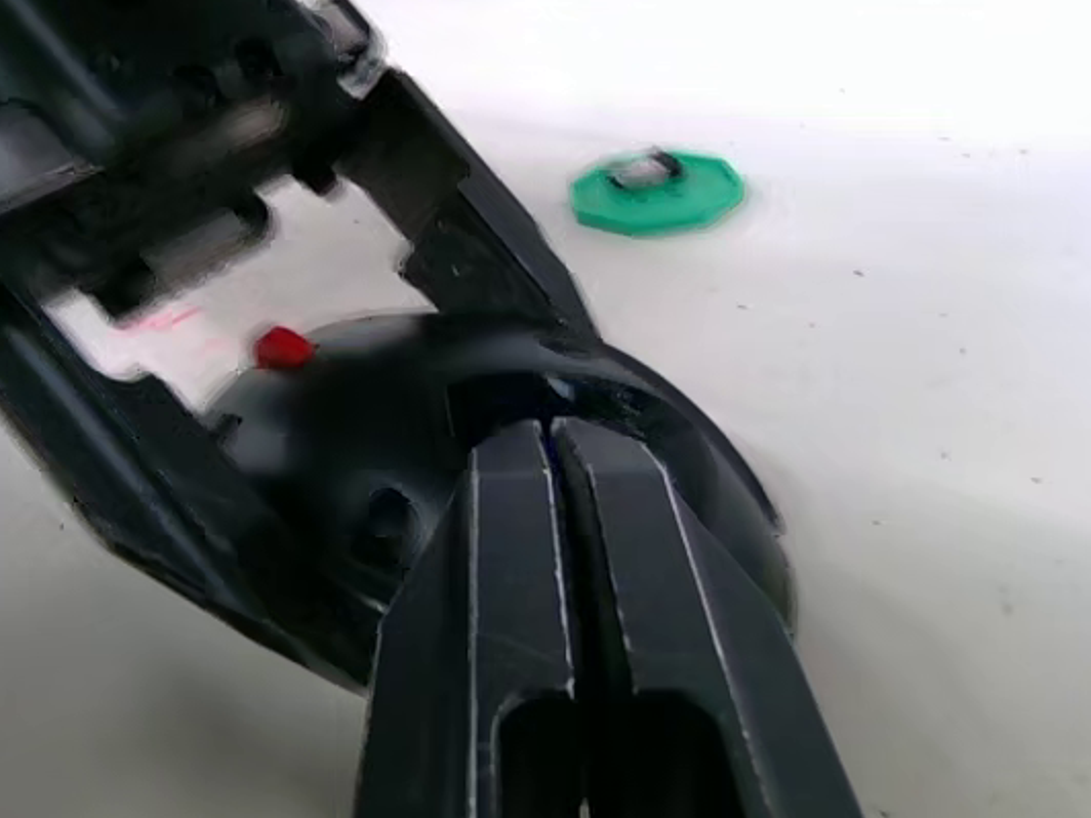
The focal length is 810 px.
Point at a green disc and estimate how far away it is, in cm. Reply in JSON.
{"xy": [688, 199], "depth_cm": 21.4}
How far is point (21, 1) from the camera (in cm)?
10.0
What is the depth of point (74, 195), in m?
0.108
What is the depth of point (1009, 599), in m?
0.112
